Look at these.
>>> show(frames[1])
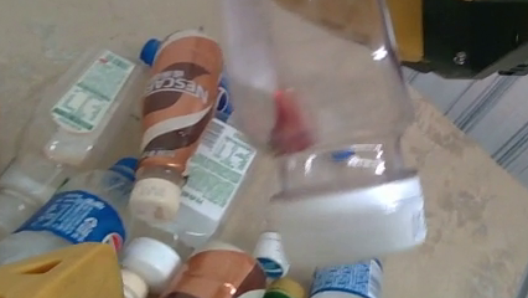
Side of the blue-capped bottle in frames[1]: left.
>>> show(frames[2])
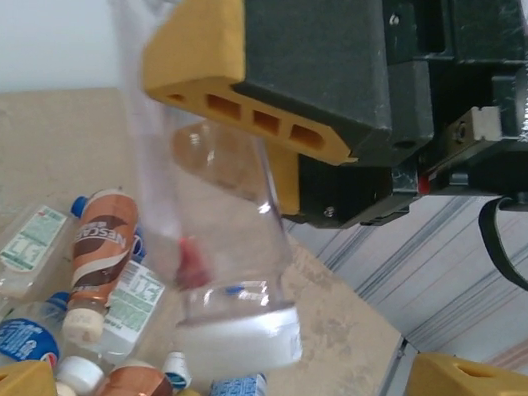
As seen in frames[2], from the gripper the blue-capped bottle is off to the left.
